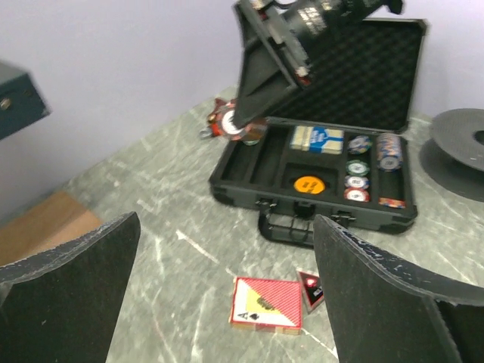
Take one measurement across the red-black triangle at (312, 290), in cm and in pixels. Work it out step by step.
Real size: about 4.4 cm
Edge pixels: (308, 274), (316, 305)
Size in pixels = sqrt((316 - 308)^2 + (305 - 274)^2) = 32 px
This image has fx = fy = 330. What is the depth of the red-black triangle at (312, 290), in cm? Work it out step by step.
Distance from the camera = focal length * real size / size in pixels = 330 * 4.4 / 32 = 45.4 cm
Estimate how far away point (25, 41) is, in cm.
50.7
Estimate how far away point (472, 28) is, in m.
0.635
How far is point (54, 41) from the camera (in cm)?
53.6
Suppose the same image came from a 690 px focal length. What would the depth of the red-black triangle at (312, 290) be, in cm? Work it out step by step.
Distance from the camera = focal length * real size / size in pixels = 690 * 4.4 / 32 = 94.9 cm
